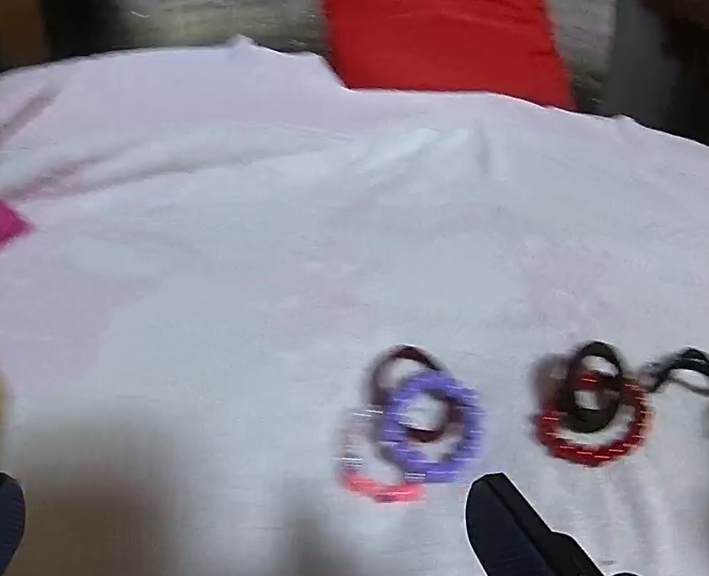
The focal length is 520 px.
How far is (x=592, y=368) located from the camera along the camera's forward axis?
261mm

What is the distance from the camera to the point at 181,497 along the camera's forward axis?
0.191 m

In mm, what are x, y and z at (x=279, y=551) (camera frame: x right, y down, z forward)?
(-25, 99, 178)

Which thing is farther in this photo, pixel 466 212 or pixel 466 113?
pixel 466 113

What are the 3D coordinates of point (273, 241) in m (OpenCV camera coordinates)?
(-0.054, -0.031, 0.345)

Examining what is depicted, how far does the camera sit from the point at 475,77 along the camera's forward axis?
73.0cm

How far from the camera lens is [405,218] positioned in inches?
14.73

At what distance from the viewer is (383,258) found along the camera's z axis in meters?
0.331

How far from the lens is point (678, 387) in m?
0.252

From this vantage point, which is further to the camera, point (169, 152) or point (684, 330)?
point (169, 152)

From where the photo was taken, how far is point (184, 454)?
20.8cm

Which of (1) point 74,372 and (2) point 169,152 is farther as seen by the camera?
(2) point 169,152

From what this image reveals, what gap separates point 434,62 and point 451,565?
70.5 centimetres

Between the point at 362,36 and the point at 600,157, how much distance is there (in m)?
0.403

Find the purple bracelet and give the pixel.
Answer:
(434, 429)

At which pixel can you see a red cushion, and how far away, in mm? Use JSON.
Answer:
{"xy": [438, 10], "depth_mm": 740}

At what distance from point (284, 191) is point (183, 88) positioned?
0.198 metres

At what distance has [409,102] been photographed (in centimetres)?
57.9

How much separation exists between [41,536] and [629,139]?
0.708 meters
